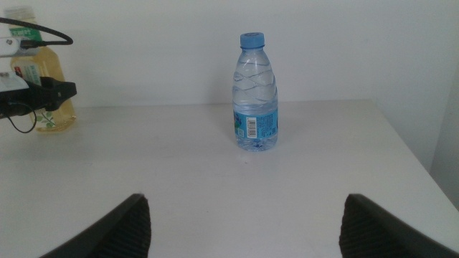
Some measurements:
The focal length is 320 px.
[INFO] jaw tip to the bottle @ (x=254, y=79) distance (cm): 34.2
